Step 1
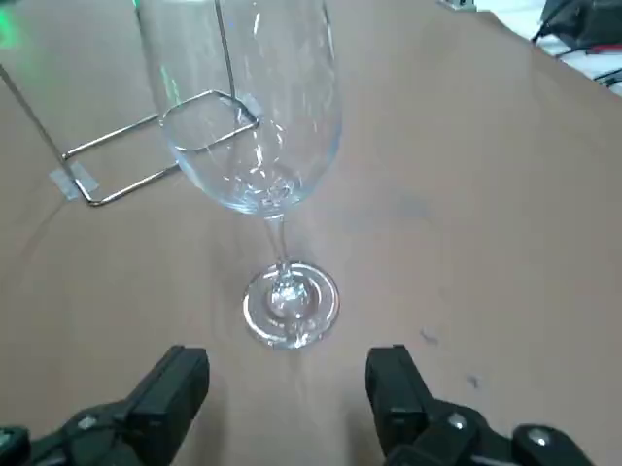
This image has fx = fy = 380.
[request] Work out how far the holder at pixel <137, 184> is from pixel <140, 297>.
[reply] 0.144 meters
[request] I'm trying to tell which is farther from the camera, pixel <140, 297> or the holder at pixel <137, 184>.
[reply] the holder at pixel <137, 184>
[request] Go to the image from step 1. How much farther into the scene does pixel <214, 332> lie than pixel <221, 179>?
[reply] 0.096 meters
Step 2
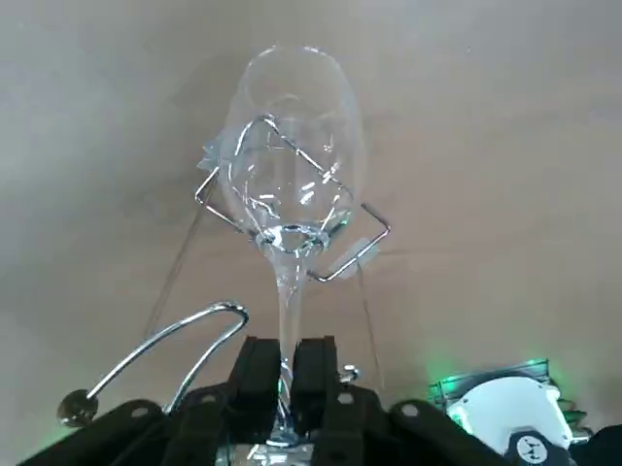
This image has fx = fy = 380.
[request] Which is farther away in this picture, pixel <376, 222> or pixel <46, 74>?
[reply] pixel <376, 222>
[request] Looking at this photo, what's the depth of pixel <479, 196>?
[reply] 0.421 meters
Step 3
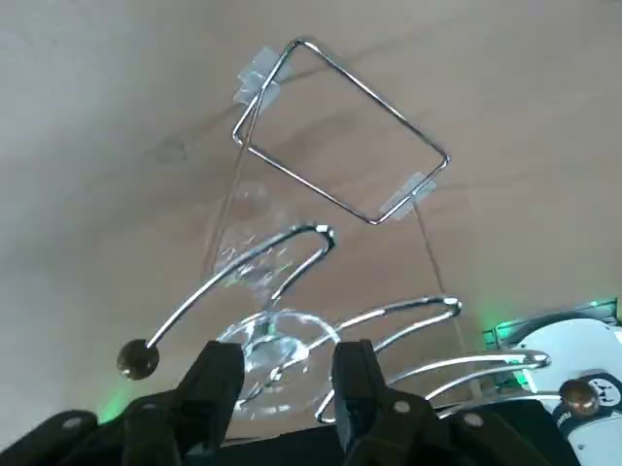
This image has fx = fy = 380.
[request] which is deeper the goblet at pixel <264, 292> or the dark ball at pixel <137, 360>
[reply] the goblet
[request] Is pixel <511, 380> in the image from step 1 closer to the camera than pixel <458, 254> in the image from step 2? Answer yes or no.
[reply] yes
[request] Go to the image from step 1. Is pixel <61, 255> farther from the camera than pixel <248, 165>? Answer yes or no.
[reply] yes
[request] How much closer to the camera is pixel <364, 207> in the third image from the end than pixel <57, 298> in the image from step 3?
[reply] 0.218 meters
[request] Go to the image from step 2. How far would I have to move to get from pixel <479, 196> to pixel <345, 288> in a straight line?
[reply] 0.202 meters
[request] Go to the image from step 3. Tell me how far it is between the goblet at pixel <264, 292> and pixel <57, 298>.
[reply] 0.306 meters
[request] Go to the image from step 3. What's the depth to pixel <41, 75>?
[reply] 0.333 meters
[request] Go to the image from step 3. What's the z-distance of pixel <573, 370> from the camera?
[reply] 0.536 meters
